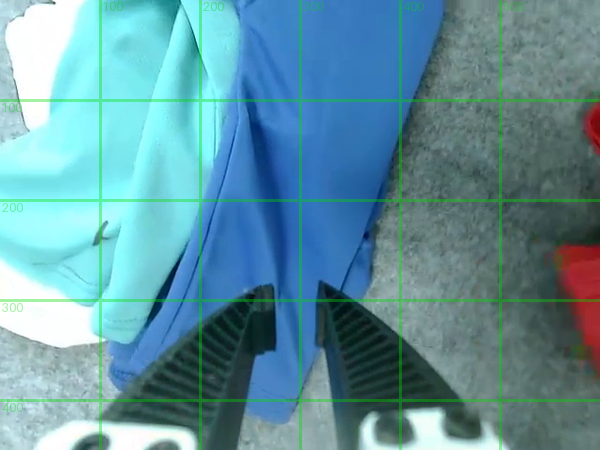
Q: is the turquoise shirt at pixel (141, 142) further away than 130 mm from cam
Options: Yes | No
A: Yes
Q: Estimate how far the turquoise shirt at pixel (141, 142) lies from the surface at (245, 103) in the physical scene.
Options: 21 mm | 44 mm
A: 44 mm
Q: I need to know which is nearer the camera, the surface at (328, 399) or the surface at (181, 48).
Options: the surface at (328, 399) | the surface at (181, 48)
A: the surface at (181, 48)
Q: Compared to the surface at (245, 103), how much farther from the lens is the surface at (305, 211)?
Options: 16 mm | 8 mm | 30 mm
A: 30 mm
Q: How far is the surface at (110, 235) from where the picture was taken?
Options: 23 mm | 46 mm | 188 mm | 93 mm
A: 188 mm
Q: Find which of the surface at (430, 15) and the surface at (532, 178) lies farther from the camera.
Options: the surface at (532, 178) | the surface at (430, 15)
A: the surface at (532, 178)
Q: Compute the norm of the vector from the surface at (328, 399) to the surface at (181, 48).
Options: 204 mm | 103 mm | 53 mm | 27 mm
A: 204 mm
